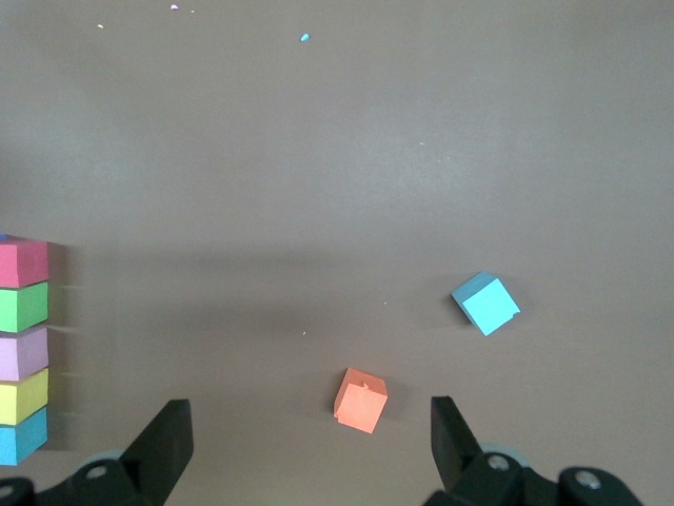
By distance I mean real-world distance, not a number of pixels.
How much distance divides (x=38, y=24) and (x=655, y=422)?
3.586 ft

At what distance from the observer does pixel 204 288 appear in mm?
617

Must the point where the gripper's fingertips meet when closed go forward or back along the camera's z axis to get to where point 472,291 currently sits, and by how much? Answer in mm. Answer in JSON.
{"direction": "forward", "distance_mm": 405}

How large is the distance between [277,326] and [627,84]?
0.612m

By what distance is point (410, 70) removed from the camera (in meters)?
0.571

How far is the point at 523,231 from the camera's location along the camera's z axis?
0.599 metres

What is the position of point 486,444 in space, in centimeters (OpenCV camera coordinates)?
(23.3, 30.1, 64.3)

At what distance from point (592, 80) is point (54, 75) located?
0.766m

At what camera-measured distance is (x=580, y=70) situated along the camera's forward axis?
0.568 m

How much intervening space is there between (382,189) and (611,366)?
447 millimetres

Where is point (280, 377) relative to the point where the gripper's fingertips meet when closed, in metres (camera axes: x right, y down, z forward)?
(-0.081, 0.132, 0.470)

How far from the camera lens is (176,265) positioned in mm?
613

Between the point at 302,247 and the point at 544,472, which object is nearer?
the point at 302,247

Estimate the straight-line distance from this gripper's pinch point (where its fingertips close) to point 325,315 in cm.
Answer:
45.7

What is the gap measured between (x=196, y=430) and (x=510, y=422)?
49.9cm

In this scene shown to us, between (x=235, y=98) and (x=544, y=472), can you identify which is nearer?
(x=235, y=98)

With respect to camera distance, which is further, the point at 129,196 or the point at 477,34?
the point at 129,196

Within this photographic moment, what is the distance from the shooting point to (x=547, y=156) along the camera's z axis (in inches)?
23.00

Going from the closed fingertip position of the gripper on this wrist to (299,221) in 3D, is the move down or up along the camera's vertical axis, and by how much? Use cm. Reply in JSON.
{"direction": "up", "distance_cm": 10.8}

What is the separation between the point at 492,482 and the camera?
3.82 inches

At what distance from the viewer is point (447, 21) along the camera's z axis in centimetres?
56.1

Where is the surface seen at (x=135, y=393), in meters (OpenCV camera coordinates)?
(-0.324, 0.220, 0.641)

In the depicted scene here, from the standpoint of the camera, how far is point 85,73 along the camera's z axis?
0.577 meters

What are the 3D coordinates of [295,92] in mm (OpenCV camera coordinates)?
(-63, -230, 577)

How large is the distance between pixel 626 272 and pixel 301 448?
0.568 meters
